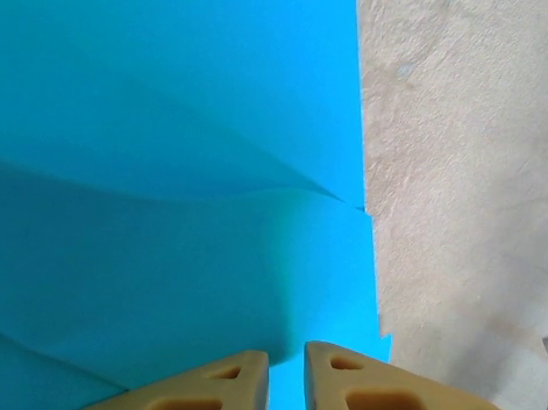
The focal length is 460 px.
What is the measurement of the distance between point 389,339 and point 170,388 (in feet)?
0.254

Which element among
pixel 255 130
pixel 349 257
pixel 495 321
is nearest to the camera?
pixel 255 130

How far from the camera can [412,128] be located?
102 mm

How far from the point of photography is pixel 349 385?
0.237 feet

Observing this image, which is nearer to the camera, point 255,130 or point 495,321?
point 255,130

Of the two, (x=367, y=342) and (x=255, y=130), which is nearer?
(x=255, y=130)

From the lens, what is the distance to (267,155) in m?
0.074

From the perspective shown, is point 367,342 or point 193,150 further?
point 367,342

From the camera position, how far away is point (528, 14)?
0.399 ft

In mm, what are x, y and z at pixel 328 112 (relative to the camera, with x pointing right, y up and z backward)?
(10, 17, -81)

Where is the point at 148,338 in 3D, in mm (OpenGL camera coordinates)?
(-19, -21, -71)

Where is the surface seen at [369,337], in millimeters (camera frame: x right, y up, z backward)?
(25, -35, -121)

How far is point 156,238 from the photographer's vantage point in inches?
2.59

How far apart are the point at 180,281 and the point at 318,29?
4.6cm

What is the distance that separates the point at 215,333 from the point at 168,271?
0.018 m

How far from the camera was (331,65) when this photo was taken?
0.077m

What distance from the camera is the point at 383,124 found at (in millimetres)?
94

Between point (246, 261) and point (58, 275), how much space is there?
3.2 cm

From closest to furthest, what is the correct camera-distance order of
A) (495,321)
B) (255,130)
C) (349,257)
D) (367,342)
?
(255,130)
(349,257)
(367,342)
(495,321)

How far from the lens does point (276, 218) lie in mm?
82

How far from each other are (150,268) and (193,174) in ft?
0.050

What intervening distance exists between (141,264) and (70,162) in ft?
0.062

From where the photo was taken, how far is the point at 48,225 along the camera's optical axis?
54 millimetres
